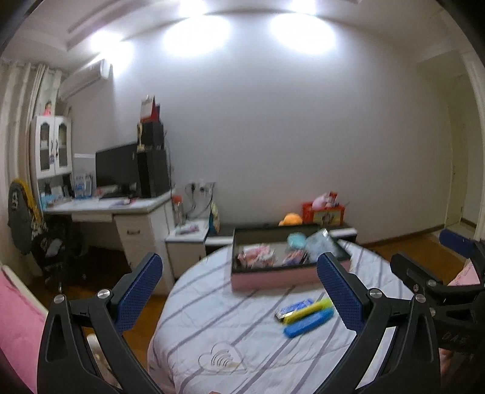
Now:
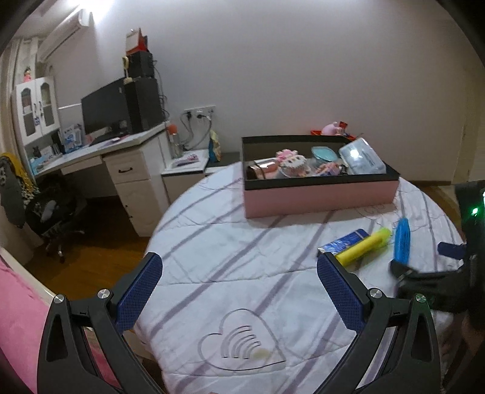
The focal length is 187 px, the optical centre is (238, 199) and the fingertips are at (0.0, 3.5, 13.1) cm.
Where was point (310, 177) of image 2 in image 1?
[277, 266]
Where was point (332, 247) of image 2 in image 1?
[285, 311]
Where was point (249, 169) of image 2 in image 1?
[236, 258]
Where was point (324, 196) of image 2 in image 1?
[287, 277]
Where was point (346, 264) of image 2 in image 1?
[291, 321]
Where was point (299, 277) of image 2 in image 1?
[260, 327]
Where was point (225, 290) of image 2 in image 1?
[215, 332]
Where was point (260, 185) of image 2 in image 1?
[243, 270]
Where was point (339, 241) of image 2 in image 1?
[292, 307]
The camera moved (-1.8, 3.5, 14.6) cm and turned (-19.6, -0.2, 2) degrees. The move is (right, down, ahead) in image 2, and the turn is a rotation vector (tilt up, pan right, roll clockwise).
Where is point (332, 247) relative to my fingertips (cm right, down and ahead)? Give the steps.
Match in image 1: (285, 311)
Lens distortion: noticeable, but triangulation still works here
Corrected for the turn = (285, 311) rotated by (19.6, 0.2, -2) degrees = (282, 235)
Parallax in x = 282 - 332 = -50 px
Pixels from centre = 282 - 238 = 44 px
Depth = (focal length * move right - pixels from centre * move ahead) / parallax = (187 * (-1.8) - 44 * 14.6) / (-50) = (-336.6 - 642.4) / (-50) = -979 / (-50) = 19.6 cm
Right of the camera ≈ 11.2 cm
Down from the camera ≈ 5.7 cm
Offset = (right, down, depth) - fingertips = (11.2, 5.7, 19.6) - (0.0, 3.5, 13.1) = (11.2, 2.2, 6.5) cm
Is that point where the fingertips would close? no
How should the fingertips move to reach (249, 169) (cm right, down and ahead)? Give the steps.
Match in image 1: (236, 258)
Lens distortion: too large to triangulate
Estimated depth ≈ 30.4 cm
Right of the camera = (x - centre x) * depth / focal length = (249 - 238) * 30.4 / 187 = 1.8 cm
Down from the camera = (y - centre y) * depth / focal length = (169 - 199) * 30.4 / 187 = -4.9 cm
Offset = (right, down, depth) - fingertips = (1.8, -4.9, 30.4) - (0.0, 3.5, 13.1) = (1.8, -8.4, 17.3) cm
Is that point where the fingertips would close? no
